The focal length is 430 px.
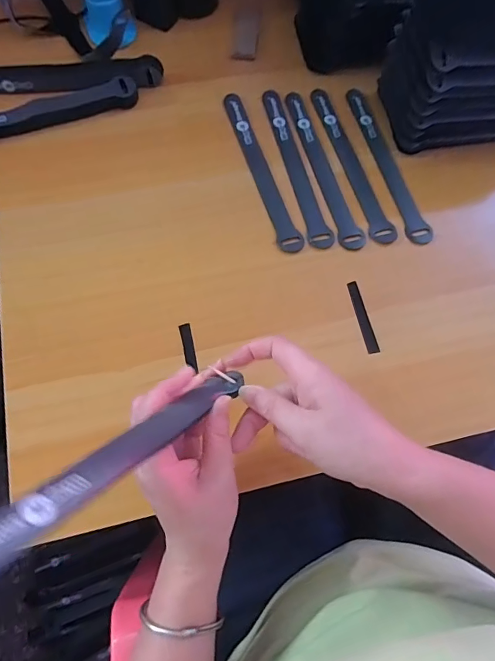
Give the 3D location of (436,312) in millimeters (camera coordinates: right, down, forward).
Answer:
(179, -17, 405)

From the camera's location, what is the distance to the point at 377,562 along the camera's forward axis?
35.0 centimetres

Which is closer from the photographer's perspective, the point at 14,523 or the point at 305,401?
the point at 14,523

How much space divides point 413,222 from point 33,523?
1.374 feet

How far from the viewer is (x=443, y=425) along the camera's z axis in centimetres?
36.5

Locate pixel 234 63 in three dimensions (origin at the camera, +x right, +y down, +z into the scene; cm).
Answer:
(-1.5, -32.8, 52.5)

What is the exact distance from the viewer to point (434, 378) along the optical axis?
0.376 m

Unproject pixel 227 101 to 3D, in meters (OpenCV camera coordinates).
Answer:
(-0.023, -0.262, 0.489)

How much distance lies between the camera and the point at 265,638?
34.4 centimetres

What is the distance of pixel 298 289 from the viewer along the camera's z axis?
0.405 meters

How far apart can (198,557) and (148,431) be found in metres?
0.099

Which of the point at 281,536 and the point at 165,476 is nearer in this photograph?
the point at 165,476

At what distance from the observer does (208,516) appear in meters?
0.281

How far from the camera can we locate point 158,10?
0.522 meters

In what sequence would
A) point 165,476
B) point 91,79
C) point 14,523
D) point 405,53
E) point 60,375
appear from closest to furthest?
point 14,523 < point 165,476 < point 60,375 < point 405,53 < point 91,79

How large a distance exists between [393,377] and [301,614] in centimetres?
20.5

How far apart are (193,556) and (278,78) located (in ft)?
1.681

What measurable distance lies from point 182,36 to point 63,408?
1.573ft

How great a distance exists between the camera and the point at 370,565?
13.67 inches

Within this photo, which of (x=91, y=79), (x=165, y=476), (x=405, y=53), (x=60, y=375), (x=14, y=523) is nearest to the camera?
(x=14, y=523)

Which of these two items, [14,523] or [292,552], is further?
[292,552]

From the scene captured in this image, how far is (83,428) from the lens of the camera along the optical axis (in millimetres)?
361
